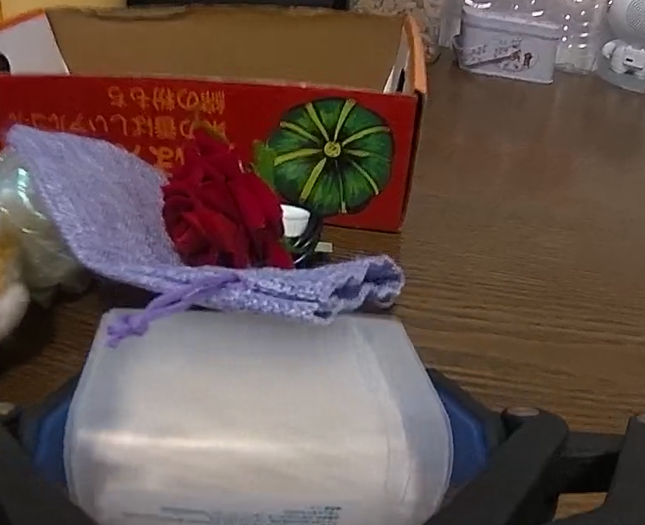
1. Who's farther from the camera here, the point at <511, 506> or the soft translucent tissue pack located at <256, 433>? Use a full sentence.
As for the point at <511, 506> and the soft translucent tissue pack located at <256, 433>, the farther away is the soft translucent tissue pack located at <256, 433>.
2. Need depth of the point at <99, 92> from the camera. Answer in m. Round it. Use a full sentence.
Looking through the camera, the point at <99, 92> is about 0.26 m away.
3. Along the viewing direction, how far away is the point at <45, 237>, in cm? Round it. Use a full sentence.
Looking through the camera, the point at <45, 237> is about 20 cm away.
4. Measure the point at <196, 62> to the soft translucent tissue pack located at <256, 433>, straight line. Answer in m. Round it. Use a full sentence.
distance from the point at <196, 62> to the soft translucent tissue pack located at <256, 433> is roughly 0.44 m
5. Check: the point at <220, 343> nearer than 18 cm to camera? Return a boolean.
true
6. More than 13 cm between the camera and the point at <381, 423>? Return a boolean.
false
